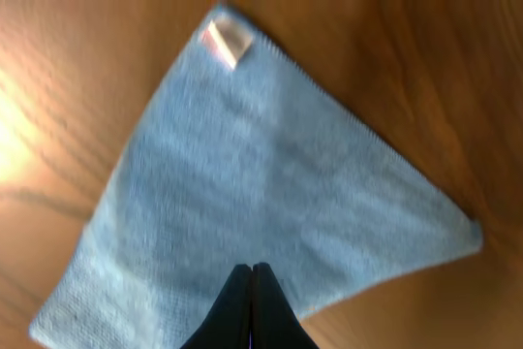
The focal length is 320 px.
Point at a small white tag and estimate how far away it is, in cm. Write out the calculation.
Location: (226, 38)
Endpoints: (208, 25), (243, 53)
Apparent span = sqrt((243 - 208)^2 + (53 - 25)^2) = 45 px
True span ≈ 2.3 cm
Depth = focal length * true span / apparent span = 320 * 2.3 / 45 = 16.4 cm
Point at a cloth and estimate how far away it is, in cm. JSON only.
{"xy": [258, 179], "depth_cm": 19.8}
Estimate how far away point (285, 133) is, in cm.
19.2
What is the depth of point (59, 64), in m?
0.153
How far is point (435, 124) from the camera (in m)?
0.216
